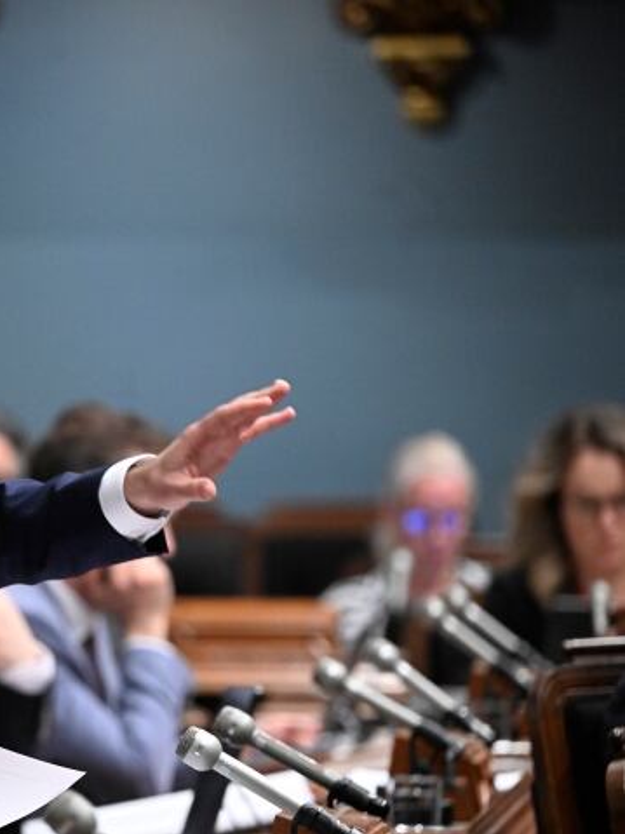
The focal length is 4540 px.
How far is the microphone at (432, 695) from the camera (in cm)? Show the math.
Opposite edges: (366, 639), (491, 744)
Actual size parallel to the image plane ≈ 28.5 cm
Size in the image = √((491 - 366)² + (744 - 639)²) = 163 px
Distance = focal length × actual size / size in the image = 4540 × 28.5 / 163 = 793.8 cm
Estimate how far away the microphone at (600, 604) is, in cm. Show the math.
Opposite edges: (600, 579), (600, 636)
Actual size parallel to the image plane ≈ 11.8 cm
Size in the image = 636 - 579 = 57 px
Distance = focal length × actual size / size in the image = 4540 × 11.8 / 57 = 939.9 cm
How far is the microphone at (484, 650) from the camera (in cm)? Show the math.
Opposite edges: (420, 602), (531, 689)
Actual size parallel to the image plane ≈ 29.3 cm
Size in the image = √((531 - 420)² + (689 - 602)²) = 141 px
Distance = focal length × actual size / size in the image = 4540 × 29.3 / 141 = 943.4 cm
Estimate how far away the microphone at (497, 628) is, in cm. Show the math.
Opposite edges: (448, 589), (540, 670)
Actual size parallel to the image plane ≈ 27.0 cm
Size in the image = √((540 - 448)² + (670 - 589)²) = 123 px
Distance = focal length × actual size / size in the image = 4540 × 27.0 / 123 = 996.6 cm
